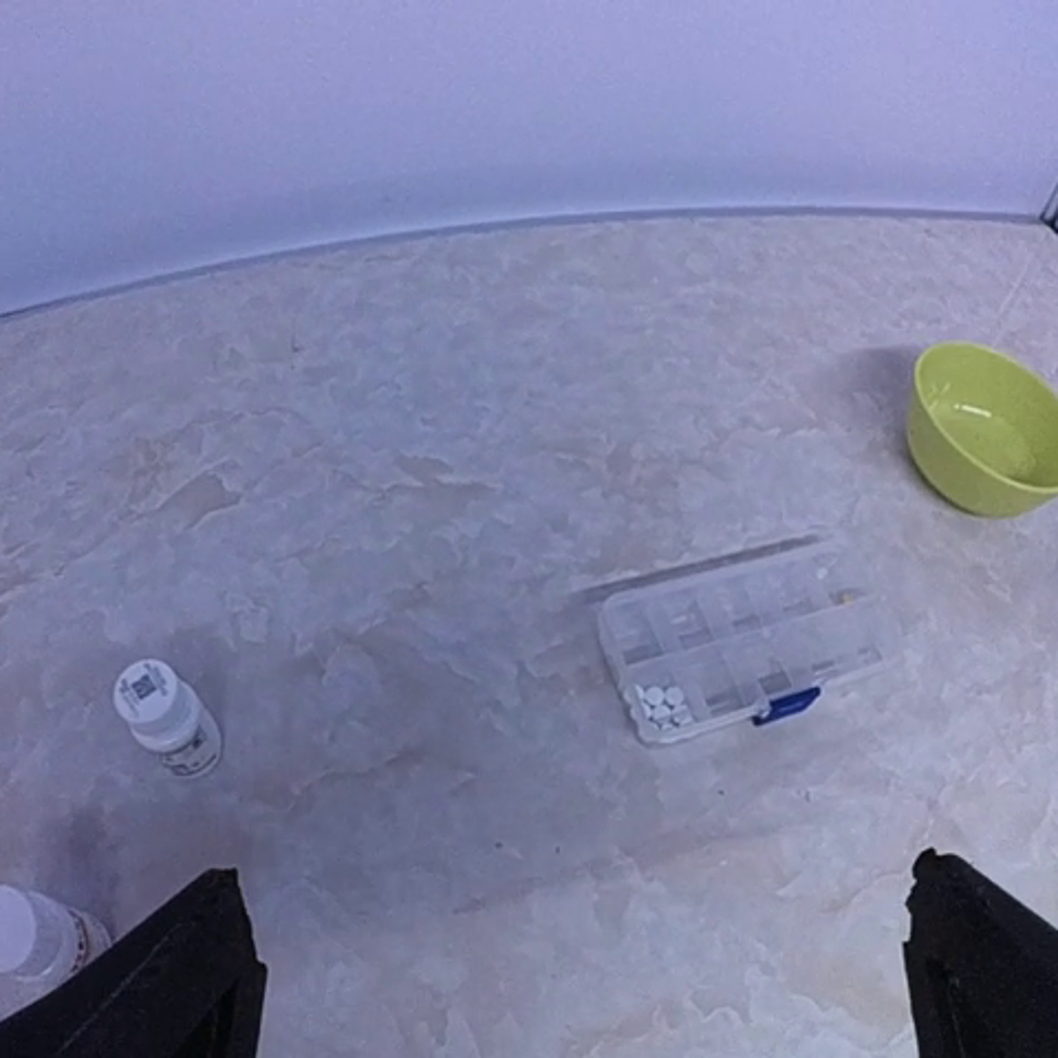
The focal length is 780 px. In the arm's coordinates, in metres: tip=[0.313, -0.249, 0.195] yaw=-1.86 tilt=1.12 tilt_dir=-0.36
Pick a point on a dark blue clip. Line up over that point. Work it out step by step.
Dark blue clip: pixel (785, 706)
Going straight down, the gripper lands at: (504, 996)
Gap right in the image ~ 0.114 m
Gap up in the image ~ 0.114 m
Image right, in the arm's axes = (cos(yaw), sin(yaw)) = (cos(-1.86), sin(-1.86)) = (-0.285, -0.958)
Image up, in the arm's axes = (-sin(yaw), cos(yaw)) = (0.958, -0.285)
Move = gap right * image right + gap up * image up = 0.114 * (-0.285, -0.958) + 0.114 * (0.958, -0.285) = (0.077, -0.142) m
Goal = tip + move = (0.313, -0.249) + (0.077, -0.142) = (0.390, -0.391) m
Length of the move = sqrt(0.077**2 + (-0.142)**2) = 0.162 m
Already lined up (within 0.02 m)? 0.162 >= 0.02, so no
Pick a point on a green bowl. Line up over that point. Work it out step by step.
Green bowl: pixel (992, 435)
Going straight down, the gripper lands at: (504, 996)
Gap right in the image ~ 0.283 m
Gap up in the image ~ 0.283 m
Image right, in the arm's axes = (cos(yaw), sin(yaw)) = (cos(-1.86), sin(-1.86)) = (-0.285, -0.958)
Image up, in the arm's axes = (-sin(yaw), cos(yaw)) = (0.958, -0.285)
Move = gap right * image right + gap up * image up = 0.283 * (-0.285, -0.958) + 0.283 * (0.958, -0.285) = (0.190, -0.352) m
Goal = tip + move = (0.313, -0.249) + (0.190, -0.352) = (0.503, -0.601) m
Length of the move = sqrt(0.190**2 + (-0.352)**2) = 0.400 m
Already lined up (within 0.02 m)? 0.400 >= 0.02, so no
